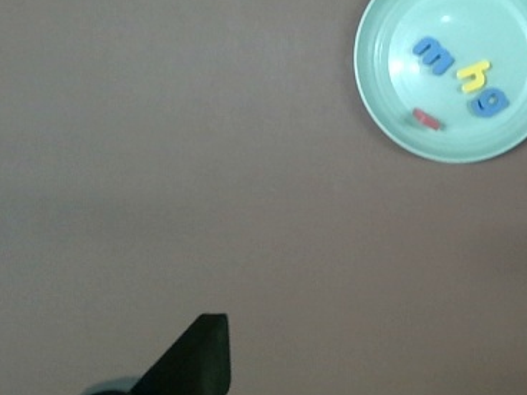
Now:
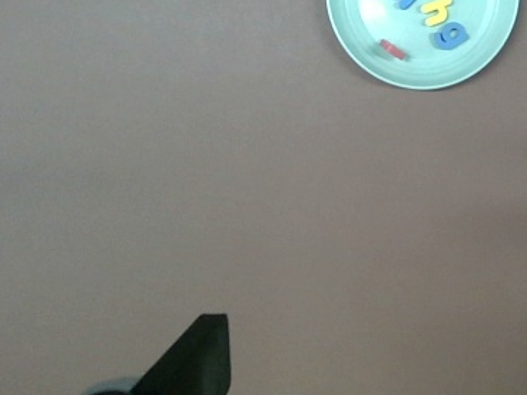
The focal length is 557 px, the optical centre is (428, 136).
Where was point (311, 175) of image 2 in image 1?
[340, 255]
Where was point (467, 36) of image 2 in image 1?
[507, 102]
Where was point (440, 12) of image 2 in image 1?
[477, 77]
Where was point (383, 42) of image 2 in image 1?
[415, 111]
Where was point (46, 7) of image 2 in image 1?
[71, 83]
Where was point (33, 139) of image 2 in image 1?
[54, 219]
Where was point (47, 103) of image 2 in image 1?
[69, 181]
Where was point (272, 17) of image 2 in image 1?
[299, 87]
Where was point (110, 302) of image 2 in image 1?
hidden
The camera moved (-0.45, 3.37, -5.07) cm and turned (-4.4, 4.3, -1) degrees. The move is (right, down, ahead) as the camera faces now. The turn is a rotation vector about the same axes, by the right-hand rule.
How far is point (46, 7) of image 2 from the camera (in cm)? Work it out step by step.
In image 1: (71, 83)
Lens distortion: small
Corrected for the turn = (71, 83) rotated by (4.4, -4.3, 1) degrees = (6, 28)
Disparity in x = 6 - 46 = -40 px
Pixels from centre = 6 - 428 = -422 px
Depth = (focal length · move right - pixels from centre · move ahead) / disparity = (557 · (-0.45) - (-422) · (-5.07)) / (-40) = (-250.65 - 2139.54) / (-40) = -2390.19 / (-40) = 59.8 cm
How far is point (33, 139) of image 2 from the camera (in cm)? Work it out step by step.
In image 1: (54, 219)
Lens distortion: small
Corrected for the turn = (54, 219) rotated by (4.4, -4.3, 1) degrees = (-8, 172)
Disparity in x = -8 - 33 = -41 px
Pixels from centre = -8 - 428 = -436 px
Depth = (focal length · move right - pixels from centre · move ahead) / disparity = (557 · (-0.45) - (-436) · (-5.07)) / (-41) = (-250.65 - 2210.52) / (-41) = -2461.17 / (-41) = 60.0 cm
